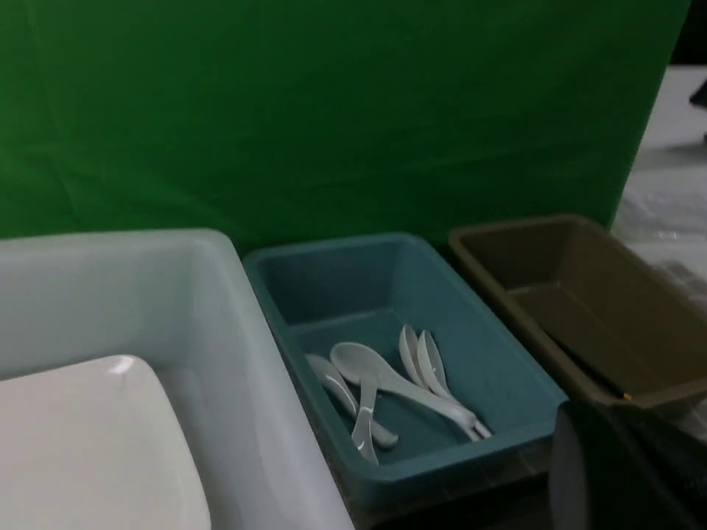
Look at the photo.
Operator: quick q: the point at (x=519, y=192) farther from cam than the point at (x=205, y=331)?
Options: No | Yes
Robot: Yes
Operator: quick q: the point at (x=74, y=120) farther from cam than the point at (x=605, y=104)?
Options: No | Yes
Robot: No
Operator: quick q: the point at (x=227, y=419) farther from cam than the point at (x=605, y=460)?
Options: Yes | No
Robot: Yes
Operator: Range to the point at (x=425, y=318)?
Options: 77cm | 36cm
Robot: 77cm
Operator: Could you tell me how far apart the point at (x=205, y=331) and the point at (x=74, y=120) really are?
Options: 6cm | 22cm | 14cm | 9cm
Robot: 22cm
Operator: How far would I have to move to get from the point at (x=605, y=104) to the point at (x=425, y=318) in a straight line?
Options: 9cm | 68cm | 18cm | 35cm
Robot: 35cm
